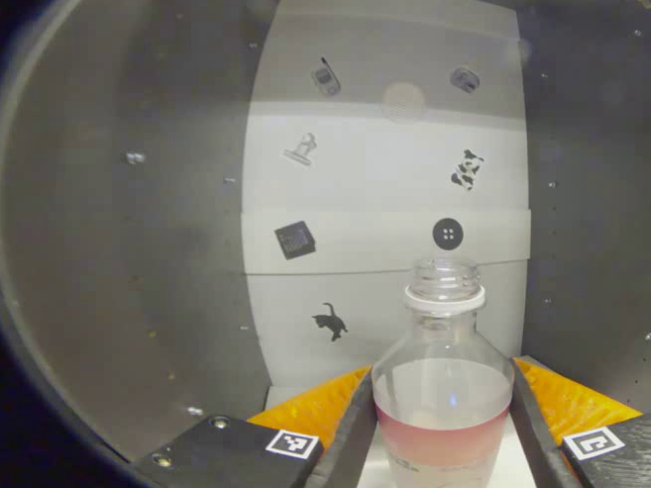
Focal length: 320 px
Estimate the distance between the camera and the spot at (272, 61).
About 347mm

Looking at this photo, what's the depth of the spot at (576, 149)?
About 251mm

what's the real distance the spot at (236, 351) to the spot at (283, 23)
About 454mm

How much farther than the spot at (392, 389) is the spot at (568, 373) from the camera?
About 165mm

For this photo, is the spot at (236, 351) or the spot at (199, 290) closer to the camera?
The spot at (199, 290)

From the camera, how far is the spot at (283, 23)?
About 340mm

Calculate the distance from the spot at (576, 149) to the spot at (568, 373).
About 319mm

